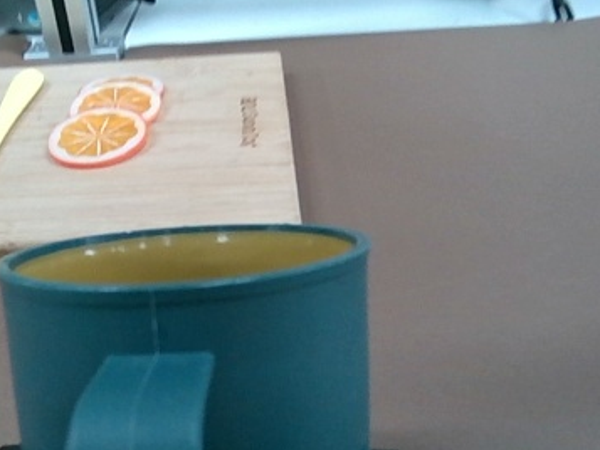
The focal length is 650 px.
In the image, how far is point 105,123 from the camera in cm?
37.7

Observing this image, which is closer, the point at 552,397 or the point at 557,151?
the point at 552,397

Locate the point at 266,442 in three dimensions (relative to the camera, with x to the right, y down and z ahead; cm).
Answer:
(-0.6, 3.8, 11.2)

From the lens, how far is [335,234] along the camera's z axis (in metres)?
0.156

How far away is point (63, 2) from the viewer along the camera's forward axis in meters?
0.509

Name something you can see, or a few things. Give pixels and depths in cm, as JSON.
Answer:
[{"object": "cup", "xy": [194, 378], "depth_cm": 10.3}]

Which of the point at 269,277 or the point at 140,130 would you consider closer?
the point at 269,277

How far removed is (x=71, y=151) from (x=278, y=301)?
0.277 m

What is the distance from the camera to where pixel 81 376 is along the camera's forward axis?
110mm

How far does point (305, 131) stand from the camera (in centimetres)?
41.2

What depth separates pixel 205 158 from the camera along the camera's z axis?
0.355m

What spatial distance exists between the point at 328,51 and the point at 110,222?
296 mm

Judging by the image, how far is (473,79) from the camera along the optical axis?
477 millimetres

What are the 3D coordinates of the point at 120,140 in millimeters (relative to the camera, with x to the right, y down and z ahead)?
(-102, -48, 362)

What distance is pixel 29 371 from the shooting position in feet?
0.382

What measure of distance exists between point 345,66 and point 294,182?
0.204m

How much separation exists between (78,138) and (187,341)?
0.287 metres

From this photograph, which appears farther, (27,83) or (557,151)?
(27,83)
